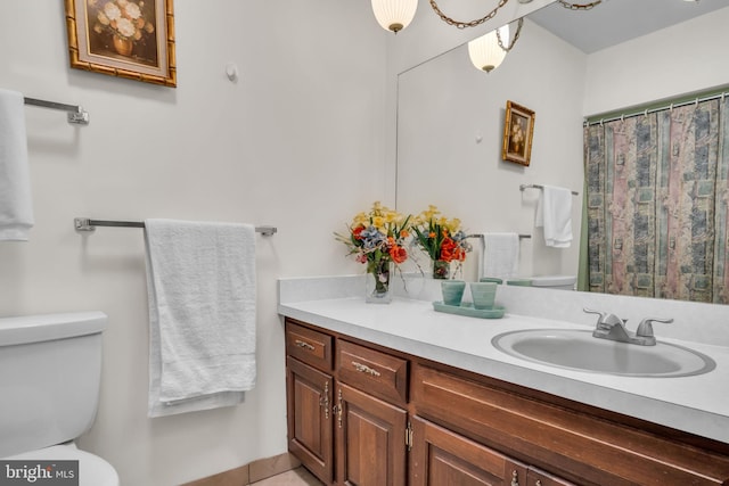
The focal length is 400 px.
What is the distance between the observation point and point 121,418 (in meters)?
1.49

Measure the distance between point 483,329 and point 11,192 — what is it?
1512 millimetres

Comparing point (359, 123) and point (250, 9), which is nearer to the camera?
point (250, 9)

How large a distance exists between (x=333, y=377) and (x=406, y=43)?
1.72 meters

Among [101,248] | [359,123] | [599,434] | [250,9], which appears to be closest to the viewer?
[599,434]

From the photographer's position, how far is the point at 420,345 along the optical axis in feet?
3.72

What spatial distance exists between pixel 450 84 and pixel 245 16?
0.98m

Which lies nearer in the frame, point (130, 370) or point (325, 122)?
point (130, 370)

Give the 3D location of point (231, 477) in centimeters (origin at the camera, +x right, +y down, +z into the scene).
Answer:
(-58, 103, 174)

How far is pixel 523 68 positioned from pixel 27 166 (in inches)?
70.4

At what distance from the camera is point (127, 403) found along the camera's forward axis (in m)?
1.50

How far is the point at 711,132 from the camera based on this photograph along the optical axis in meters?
1.13

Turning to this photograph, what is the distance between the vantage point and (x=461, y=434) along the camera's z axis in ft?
3.43

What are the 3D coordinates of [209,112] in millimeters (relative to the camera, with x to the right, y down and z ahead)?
(-653, -550, 1662)

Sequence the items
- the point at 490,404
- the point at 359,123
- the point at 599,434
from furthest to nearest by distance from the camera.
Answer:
the point at 359,123, the point at 490,404, the point at 599,434

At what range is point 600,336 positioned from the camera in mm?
1184

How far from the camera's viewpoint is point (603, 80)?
1345 mm

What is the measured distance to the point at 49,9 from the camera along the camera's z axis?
4.38ft

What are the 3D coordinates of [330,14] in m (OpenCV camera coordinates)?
(-0.17, -1.14, 1.98)

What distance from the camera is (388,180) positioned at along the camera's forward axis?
7.27ft

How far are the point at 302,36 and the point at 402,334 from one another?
58.6 inches

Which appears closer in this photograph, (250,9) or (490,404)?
(490,404)

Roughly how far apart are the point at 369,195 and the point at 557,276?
1055 mm
